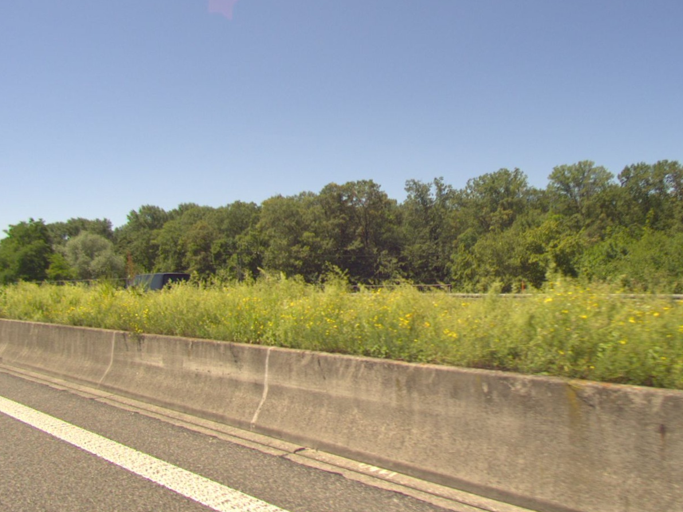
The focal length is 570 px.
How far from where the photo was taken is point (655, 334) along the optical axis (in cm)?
372

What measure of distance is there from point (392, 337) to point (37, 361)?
801 centimetres

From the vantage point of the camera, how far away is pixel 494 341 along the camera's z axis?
14.3ft

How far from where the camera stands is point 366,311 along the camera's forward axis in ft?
21.1

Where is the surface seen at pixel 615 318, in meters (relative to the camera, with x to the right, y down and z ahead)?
(2.14, 0.47, 4.37)

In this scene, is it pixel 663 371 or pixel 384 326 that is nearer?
pixel 663 371

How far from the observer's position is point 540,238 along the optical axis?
33162 mm

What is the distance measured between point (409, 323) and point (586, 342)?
5.38 ft

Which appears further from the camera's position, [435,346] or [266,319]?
[266,319]

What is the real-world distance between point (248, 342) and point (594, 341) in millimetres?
4134

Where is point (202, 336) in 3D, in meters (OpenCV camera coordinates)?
(-1.76, 1.00, 7.29)

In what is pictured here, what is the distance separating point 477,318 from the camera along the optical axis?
221 inches

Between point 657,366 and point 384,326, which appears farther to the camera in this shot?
point 384,326

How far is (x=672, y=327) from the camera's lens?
383 centimetres

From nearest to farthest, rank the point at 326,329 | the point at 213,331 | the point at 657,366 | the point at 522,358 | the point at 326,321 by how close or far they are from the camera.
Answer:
the point at 657,366 → the point at 522,358 → the point at 326,329 → the point at 326,321 → the point at 213,331

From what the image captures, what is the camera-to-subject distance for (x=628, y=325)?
14.4 feet

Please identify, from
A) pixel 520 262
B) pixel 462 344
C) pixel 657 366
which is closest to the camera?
pixel 657 366

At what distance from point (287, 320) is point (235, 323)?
71 cm

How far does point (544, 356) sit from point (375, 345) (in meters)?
1.64

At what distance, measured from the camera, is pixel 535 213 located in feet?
115

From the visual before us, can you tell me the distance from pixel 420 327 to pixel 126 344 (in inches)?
192

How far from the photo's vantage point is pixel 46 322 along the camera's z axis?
36.0 feet

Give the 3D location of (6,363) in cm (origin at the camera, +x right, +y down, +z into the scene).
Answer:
(-653, 205, 1133)
